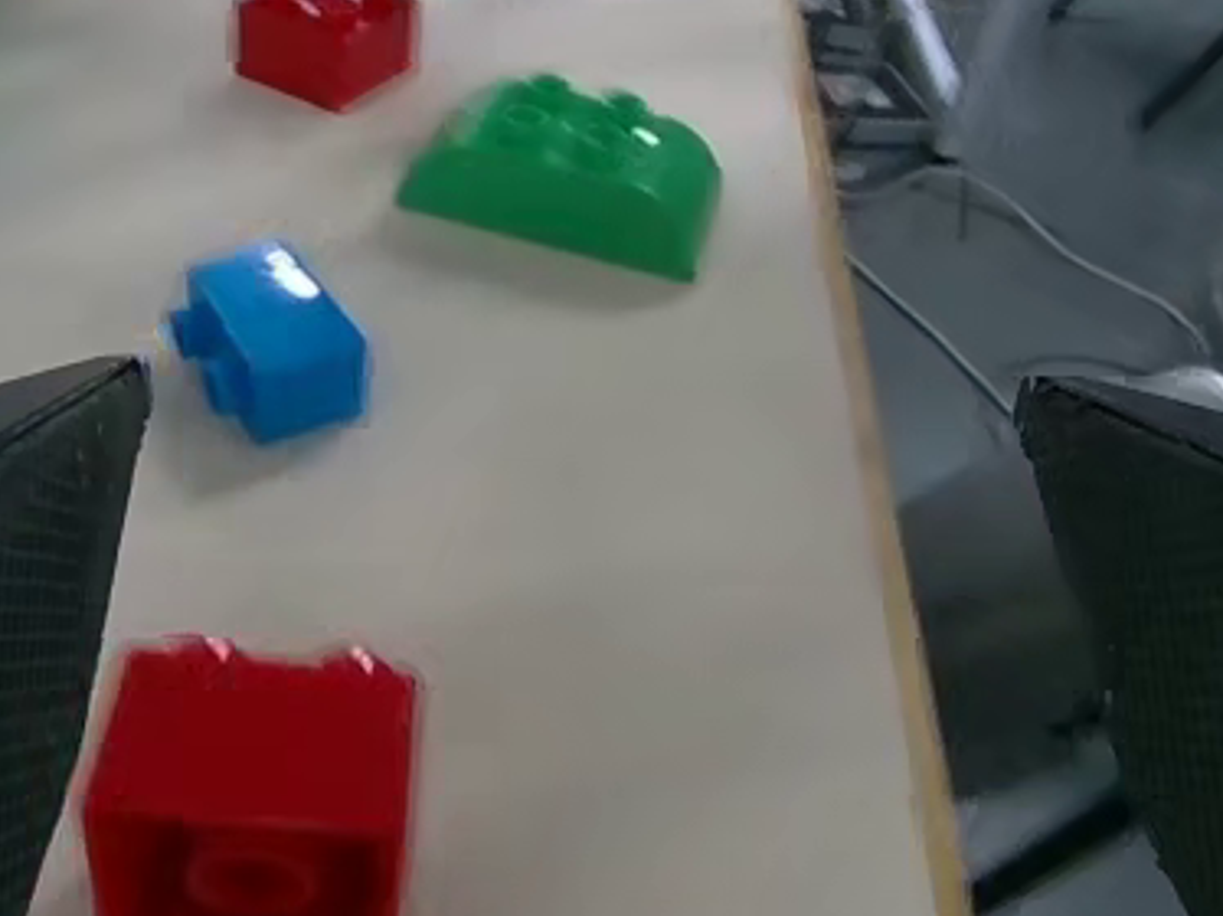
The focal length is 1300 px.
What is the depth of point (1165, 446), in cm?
8.4
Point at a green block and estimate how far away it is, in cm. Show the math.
Location: (544, 161)
Edge pixels: (442, 131), (713, 203)
Size in pixels = sqrt((713 - 442)^2 + (203 - 131)^2) = 280 px
Actual size: about 5.6 cm
Distance from the camera = focal length * actual size / size in pixels = 1300 * 5.6 / 280 = 26.0 cm
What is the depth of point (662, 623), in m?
0.18
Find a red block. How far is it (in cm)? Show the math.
Location: (246, 812)
Edge pixels: (90, 795), (406, 822)
Size in pixels = sqrt((406 - 90)^2 + (822 - 795)^2) = 317 px
Actual size: about 3.0 cm
Distance from the camera = focal length * actual size / size in pixels = 1300 * 3.0 / 317 = 12.3 cm
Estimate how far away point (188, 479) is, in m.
0.20
